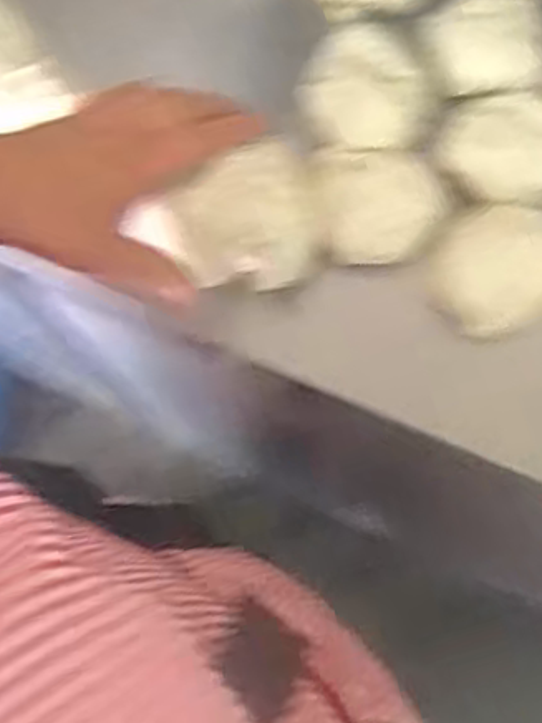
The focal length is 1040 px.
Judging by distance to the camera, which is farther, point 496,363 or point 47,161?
point 496,363

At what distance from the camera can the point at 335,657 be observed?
0.489 metres

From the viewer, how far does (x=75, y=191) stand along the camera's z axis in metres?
0.518

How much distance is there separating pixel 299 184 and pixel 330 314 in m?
0.074

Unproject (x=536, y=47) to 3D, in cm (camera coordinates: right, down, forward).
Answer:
(15.5, -18.4, 58.5)

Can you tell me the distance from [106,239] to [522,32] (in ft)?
0.886

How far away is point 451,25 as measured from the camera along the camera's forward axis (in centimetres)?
59.3

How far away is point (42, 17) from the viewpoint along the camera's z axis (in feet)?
2.215

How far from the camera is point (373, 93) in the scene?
58.4 cm

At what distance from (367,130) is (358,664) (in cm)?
28.8

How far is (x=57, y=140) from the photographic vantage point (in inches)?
20.47

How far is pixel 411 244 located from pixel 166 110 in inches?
5.99

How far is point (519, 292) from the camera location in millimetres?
554

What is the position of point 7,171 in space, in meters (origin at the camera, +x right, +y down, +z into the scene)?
(-0.125, -0.092, 0.507)

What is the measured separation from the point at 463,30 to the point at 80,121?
229 millimetres

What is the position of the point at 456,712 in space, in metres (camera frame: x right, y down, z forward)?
(0.224, 0.414, 1.284)

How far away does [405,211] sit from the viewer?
0.574 metres

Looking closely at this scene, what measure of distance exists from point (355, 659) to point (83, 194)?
10.02 inches

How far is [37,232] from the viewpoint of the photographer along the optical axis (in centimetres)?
51.7
